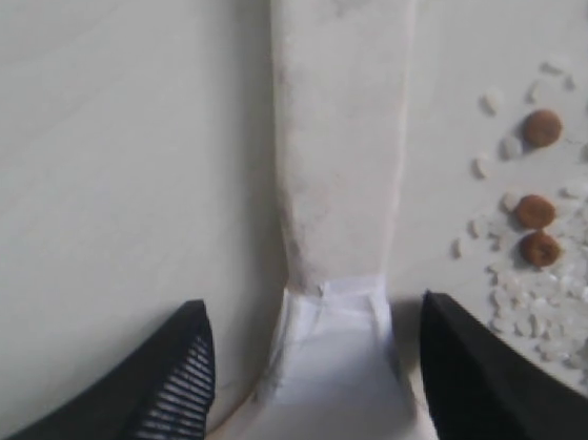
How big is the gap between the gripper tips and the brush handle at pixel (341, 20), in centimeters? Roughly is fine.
7 centimeters.
